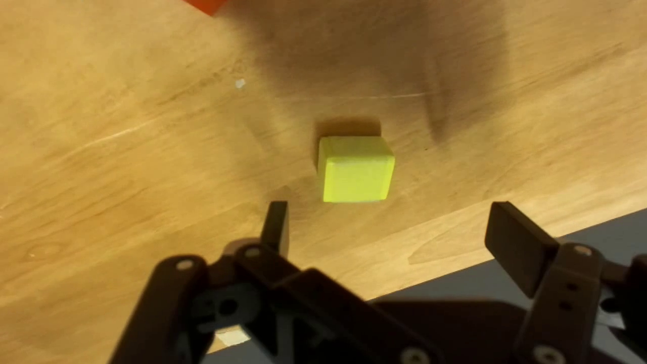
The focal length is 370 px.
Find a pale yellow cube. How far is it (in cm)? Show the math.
Location: (358, 177)
Edges: (356, 134), (356, 202)
Size in the image = 202 - 134 = 68 px
Physical size: about 3.6 cm
Depth = focal length * physical size / size in the image = 370 * 3.6 / 68 = 19.6 cm
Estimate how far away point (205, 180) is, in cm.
21.0
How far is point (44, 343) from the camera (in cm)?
30.3
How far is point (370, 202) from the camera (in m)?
0.235
